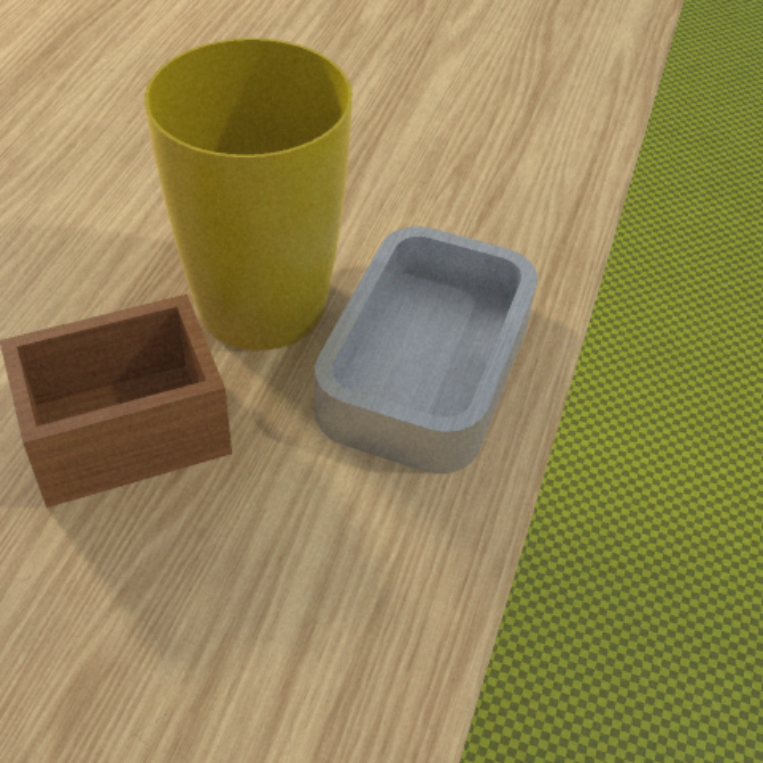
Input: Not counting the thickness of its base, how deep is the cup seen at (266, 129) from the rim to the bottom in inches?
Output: 4.5 in
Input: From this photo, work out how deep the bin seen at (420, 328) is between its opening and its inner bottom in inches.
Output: 0.9 in
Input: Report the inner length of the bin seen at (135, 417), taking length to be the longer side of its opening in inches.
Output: 2.6 in
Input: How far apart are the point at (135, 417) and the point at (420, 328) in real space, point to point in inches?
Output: 5.7 in
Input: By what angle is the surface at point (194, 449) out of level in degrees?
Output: 90°
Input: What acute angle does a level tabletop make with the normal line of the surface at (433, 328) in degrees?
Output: 90°
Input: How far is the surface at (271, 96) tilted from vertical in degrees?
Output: 3°
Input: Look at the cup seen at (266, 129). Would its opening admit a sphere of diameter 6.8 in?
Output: No
